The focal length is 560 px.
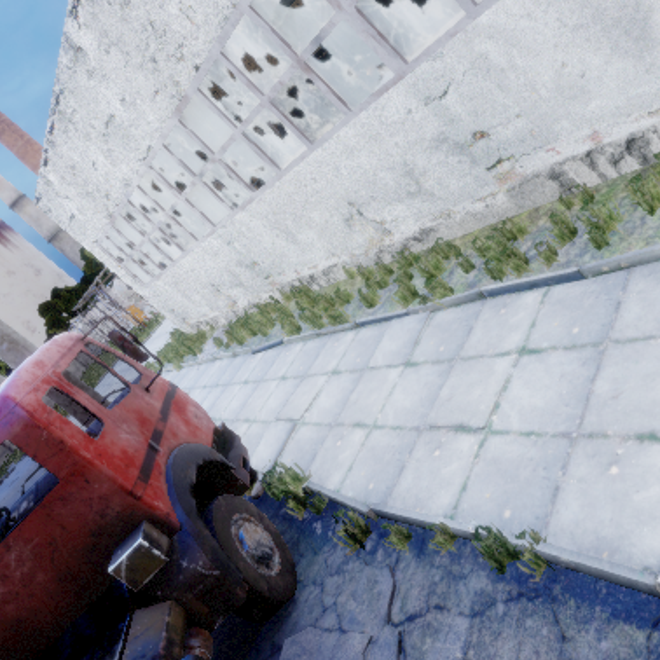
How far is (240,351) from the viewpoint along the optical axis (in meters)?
14.9

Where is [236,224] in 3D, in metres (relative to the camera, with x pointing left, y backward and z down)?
(2.30, -13.29, -2.63)

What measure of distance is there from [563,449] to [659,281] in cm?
189

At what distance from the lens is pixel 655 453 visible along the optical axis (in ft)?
14.5

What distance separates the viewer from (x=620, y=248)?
20.3 feet

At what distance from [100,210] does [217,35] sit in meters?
10.4

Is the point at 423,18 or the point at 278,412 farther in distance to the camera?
the point at 423,18

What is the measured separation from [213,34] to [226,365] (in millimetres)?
9050

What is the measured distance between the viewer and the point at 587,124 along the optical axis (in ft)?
22.1

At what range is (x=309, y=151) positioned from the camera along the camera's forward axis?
9762 millimetres

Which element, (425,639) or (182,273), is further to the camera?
(182,273)

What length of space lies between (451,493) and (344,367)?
4.00 m

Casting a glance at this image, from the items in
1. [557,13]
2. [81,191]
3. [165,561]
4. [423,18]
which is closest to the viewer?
[165,561]

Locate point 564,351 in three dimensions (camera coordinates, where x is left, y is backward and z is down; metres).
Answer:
(-2.32, -5.81, 0.17)

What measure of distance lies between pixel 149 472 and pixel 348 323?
5.34 m

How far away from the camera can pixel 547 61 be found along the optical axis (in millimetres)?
6302

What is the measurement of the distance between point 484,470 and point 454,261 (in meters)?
4.26

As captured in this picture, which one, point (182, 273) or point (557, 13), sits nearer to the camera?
point (557, 13)

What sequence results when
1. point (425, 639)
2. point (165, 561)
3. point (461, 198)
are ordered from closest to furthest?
1. point (425, 639)
2. point (165, 561)
3. point (461, 198)

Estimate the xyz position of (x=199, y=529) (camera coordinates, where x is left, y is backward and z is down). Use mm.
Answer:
(1241, -5525, 1824)

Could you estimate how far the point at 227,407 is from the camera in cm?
1278

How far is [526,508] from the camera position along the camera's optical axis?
4.96m

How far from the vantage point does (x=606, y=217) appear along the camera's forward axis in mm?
6413
